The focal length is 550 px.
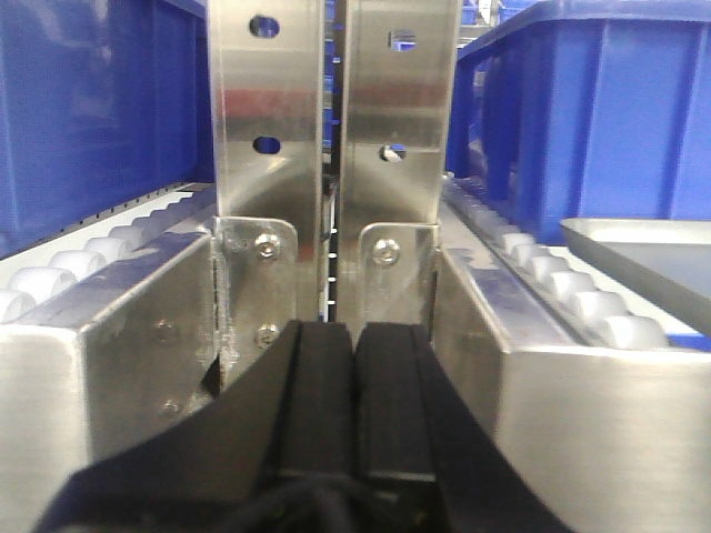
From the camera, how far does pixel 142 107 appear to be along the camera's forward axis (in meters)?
0.453

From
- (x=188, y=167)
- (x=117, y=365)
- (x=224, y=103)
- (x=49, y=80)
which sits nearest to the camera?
(x=117, y=365)

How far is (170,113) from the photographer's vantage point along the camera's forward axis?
1.684ft

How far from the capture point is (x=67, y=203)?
0.355m

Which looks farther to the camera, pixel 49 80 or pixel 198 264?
pixel 49 80

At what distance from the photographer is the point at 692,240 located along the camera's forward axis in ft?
1.217

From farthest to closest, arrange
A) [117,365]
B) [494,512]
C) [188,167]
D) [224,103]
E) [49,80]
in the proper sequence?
[188,167] → [49,80] → [224,103] → [117,365] → [494,512]

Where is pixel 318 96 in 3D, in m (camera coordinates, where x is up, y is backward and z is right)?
(0.067, -0.251, -0.011)

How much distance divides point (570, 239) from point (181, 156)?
0.374 metres

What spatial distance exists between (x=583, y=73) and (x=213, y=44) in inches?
9.99

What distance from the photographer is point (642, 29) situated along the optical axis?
1.164 feet

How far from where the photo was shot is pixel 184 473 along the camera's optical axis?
6.6 cm

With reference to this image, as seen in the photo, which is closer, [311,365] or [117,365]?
[311,365]

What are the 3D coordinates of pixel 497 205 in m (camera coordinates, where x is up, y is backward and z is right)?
(0.033, -0.495, 0.139)

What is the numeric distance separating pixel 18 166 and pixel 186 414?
0.210 meters

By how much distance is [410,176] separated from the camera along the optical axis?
252 millimetres

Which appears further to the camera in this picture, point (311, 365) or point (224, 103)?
point (224, 103)

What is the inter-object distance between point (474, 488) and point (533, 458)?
0.100 metres

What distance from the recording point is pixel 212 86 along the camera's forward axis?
0.246 meters

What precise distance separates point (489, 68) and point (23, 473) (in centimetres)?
50.1

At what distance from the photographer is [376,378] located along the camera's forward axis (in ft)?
0.306

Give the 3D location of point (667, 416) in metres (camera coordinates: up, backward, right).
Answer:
(-0.047, -0.149, 0.087)

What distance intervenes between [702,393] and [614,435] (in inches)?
0.96
